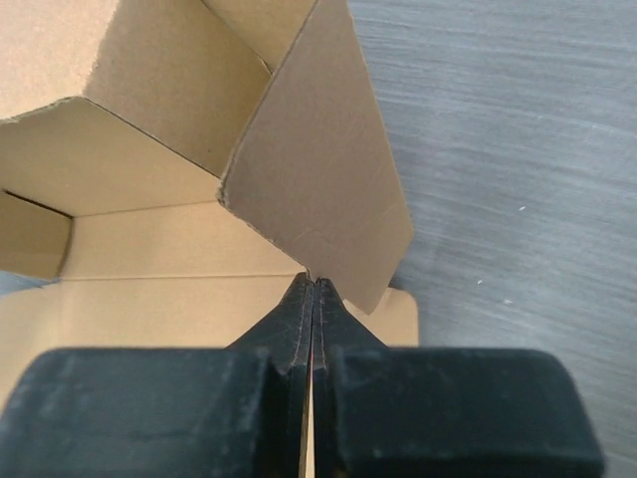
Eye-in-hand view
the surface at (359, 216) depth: 16.7 cm
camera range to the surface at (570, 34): 26.9 cm
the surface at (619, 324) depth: 24.2 cm
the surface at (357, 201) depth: 15.9 cm
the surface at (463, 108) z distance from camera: 28.1 cm
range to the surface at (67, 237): 34.2 cm
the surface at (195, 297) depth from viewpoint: 30.2 cm
